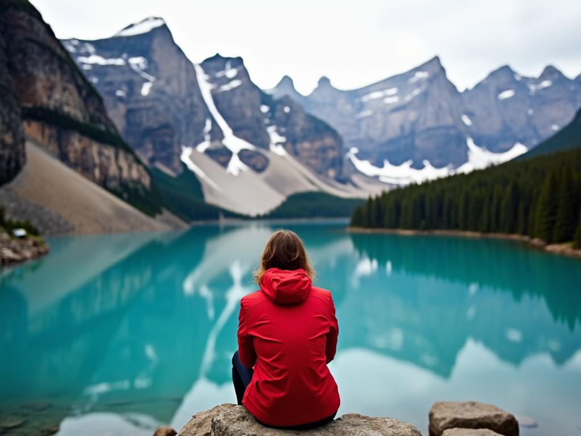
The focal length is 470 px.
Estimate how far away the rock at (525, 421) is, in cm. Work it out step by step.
Endpoints: (517, 421), (537, 423)
Actual size ≈ 30.4 cm
Size in the image = sqrt((537 - 517)^2 + (423 - 421)^2) = 20 px
Depth = focal length * actual size / size in the image = 470 * 30.4 / 20 = 714.4 cm
